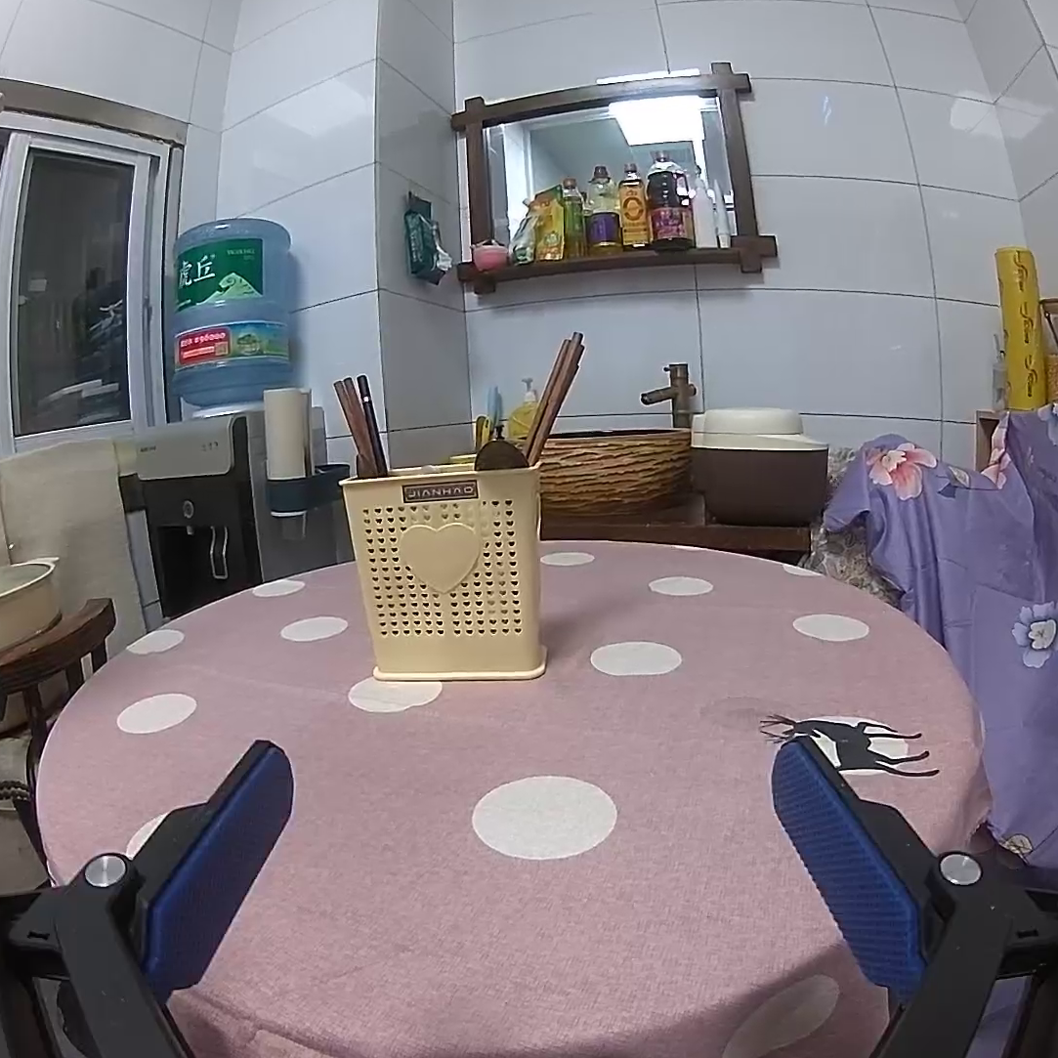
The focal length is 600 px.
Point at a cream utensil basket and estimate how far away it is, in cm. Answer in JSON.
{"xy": [445, 543], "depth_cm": 41.8}
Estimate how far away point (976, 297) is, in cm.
103.1
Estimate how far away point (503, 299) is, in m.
1.425
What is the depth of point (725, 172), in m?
1.160
